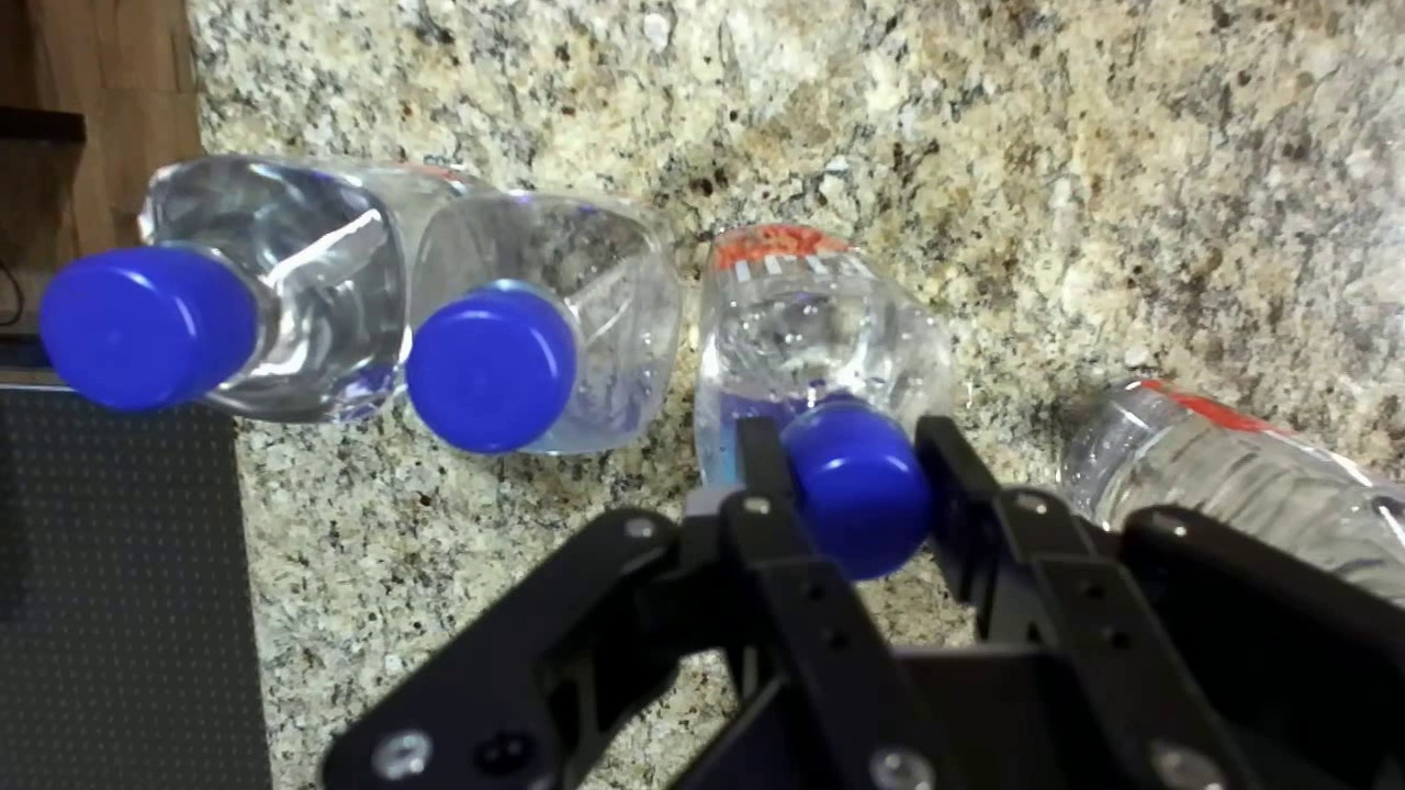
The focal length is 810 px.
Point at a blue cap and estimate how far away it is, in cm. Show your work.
Location: (148, 314)
Edges: (142, 248), (155, 407)
Apparent size = √((155 − 142)² + (407 − 248)²) = 160 px
Physical size ≈ 2.9 cm
Depth = focal length × physical size ÷ apparent size = 810 × 2.9 ÷ 160 = 14.7 cm
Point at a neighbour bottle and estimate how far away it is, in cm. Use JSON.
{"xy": [236, 316], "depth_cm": 15.4}
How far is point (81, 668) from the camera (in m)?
1.360
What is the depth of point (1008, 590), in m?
0.117
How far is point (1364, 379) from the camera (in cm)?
33.3
